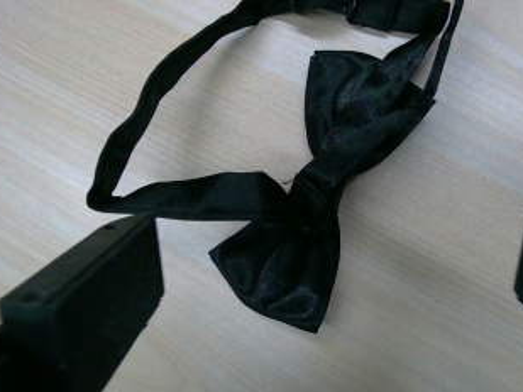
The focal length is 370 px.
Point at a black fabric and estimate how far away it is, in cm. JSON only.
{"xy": [368, 105], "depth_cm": 13.0}
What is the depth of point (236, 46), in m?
0.15
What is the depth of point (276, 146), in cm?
14.8
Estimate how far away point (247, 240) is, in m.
0.14
